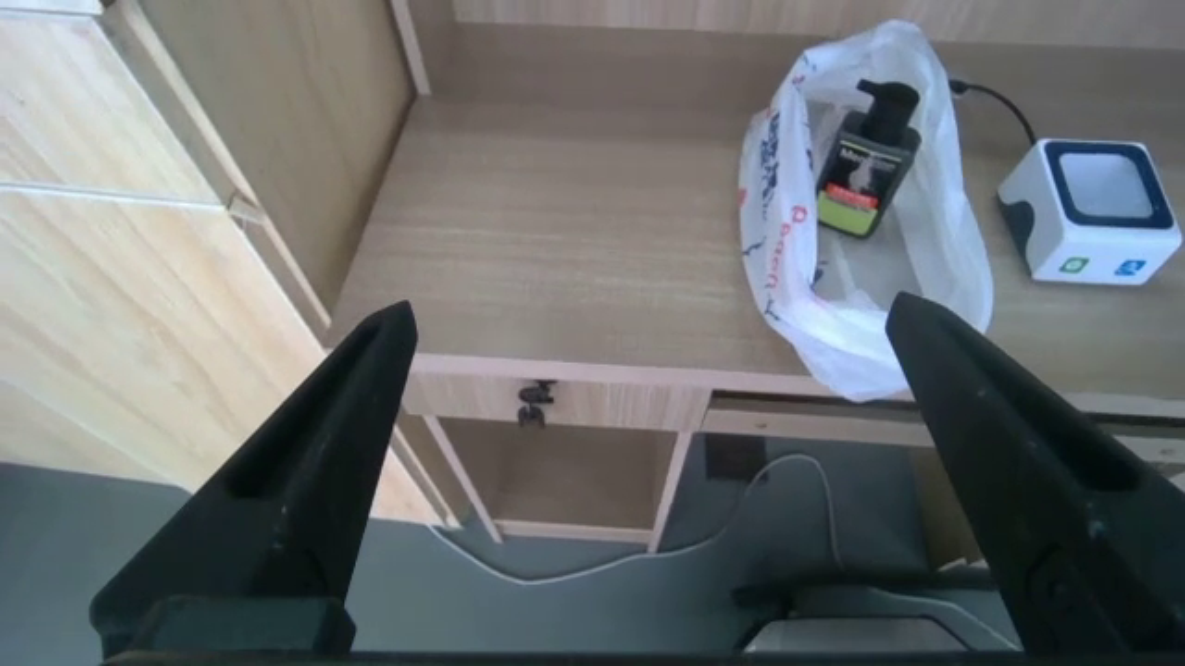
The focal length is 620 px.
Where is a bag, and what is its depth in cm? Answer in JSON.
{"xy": [821, 311], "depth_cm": 40.9}
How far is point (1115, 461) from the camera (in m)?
0.09
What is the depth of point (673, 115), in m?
0.65
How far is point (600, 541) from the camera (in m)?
1.10
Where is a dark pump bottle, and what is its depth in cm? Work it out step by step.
Pixel: (878, 141)
Edges: (840, 229), (901, 84)
Size in the image = √((901 − 840)² + (229 − 84)²) = 157 px
Physical size ≈ 12.8 cm
Distance = focal length × physical size / size in the image = 620 × 12.8 / 157 = 50.5 cm
